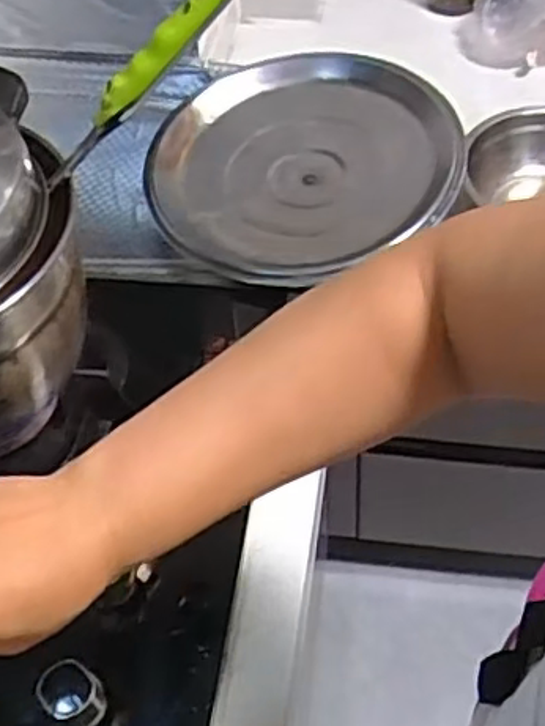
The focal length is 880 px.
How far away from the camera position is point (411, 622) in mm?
1704

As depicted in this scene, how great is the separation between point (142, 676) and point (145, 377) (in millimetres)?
313

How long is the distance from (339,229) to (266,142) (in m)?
0.23

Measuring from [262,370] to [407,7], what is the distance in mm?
1180

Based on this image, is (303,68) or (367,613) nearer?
(303,68)

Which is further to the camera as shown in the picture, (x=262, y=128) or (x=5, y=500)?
(x=262, y=128)

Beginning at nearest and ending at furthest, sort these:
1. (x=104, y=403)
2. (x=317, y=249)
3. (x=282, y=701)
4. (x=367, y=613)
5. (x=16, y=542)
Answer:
1. (x=16, y=542)
2. (x=282, y=701)
3. (x=104, y=403)
4. (x=317, y=249)
5. (x=367, y=613)

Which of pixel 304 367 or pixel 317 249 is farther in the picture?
pixel 317 249

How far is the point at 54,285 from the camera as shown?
76.6cm

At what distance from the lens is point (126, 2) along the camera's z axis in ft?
4.19

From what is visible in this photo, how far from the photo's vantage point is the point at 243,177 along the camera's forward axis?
113.5 centimetres

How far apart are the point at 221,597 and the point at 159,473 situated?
333 millimetres

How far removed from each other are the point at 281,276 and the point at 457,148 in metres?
0.26

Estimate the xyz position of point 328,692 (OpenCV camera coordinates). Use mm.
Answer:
(105, 620, 1635)

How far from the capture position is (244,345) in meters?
0.47

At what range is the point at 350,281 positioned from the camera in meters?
0.46

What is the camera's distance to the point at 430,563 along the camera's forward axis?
1.79 metres

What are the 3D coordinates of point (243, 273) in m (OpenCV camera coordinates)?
(-0.032, -0.101, 1.005)

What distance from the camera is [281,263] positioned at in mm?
997

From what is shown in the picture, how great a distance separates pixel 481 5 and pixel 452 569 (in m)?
1.07

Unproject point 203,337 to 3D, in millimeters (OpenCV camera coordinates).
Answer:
(-72, -27, 953)

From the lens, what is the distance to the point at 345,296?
0.45 meters

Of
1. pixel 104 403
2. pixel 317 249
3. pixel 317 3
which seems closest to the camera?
pixel 104 403
